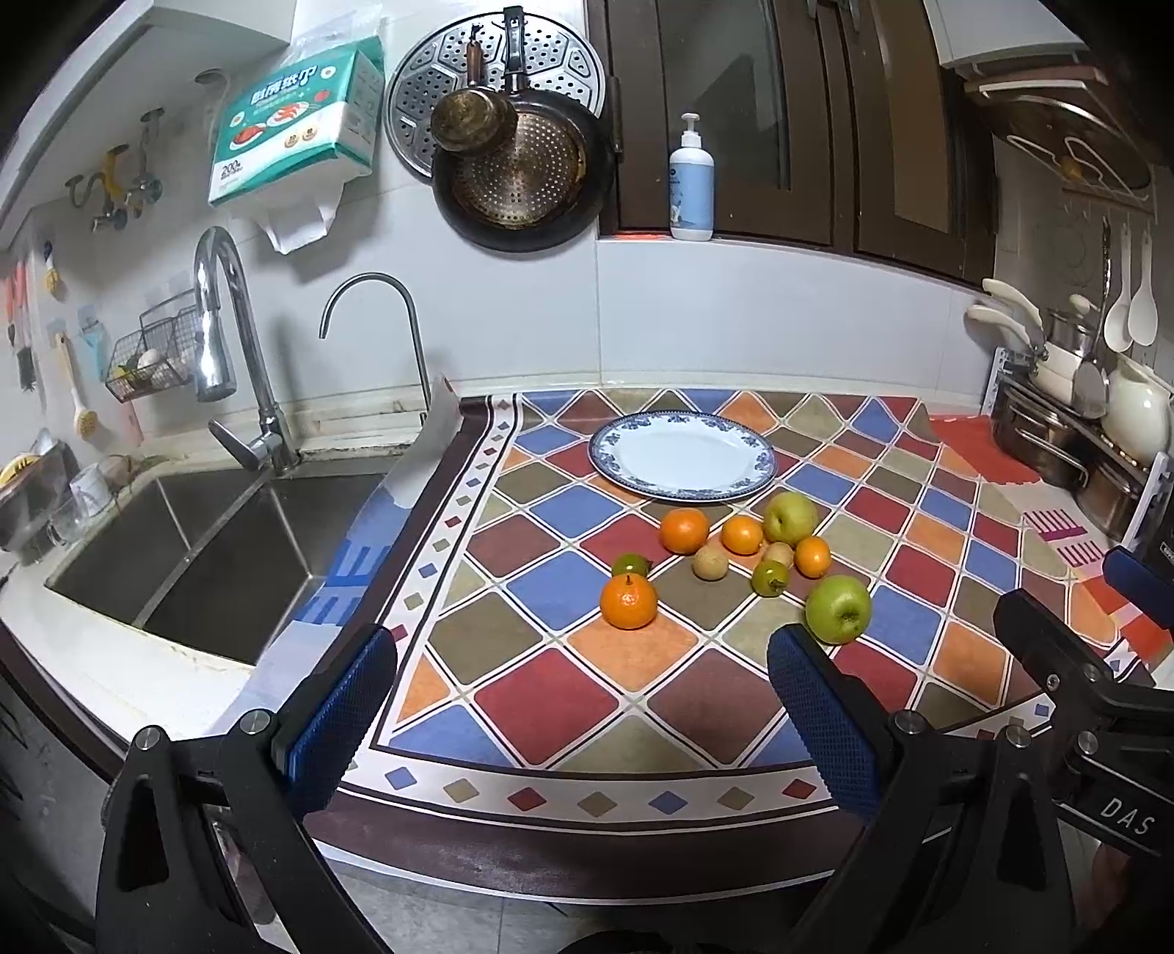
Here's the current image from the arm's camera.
Question: how wide the orange @ column 629, row 597 is in centimeters? No need to be exact. Reply in plain English.
Answer: Maybe 4 centimetres.

Question: Need depth of the green apple @ column 837, row 610 from the camera. I need it in centimeters. No need to be exact. Reply in plain English.
Answer: It's roughly 26 centimetres from the lens.

Question: The plate @ column 666, row 455 is how far from the camera in centimeters? No need to be exact. Reply in plain English.
Answer: The camera is 52 centimetres from the plate @ column 666, row 455.

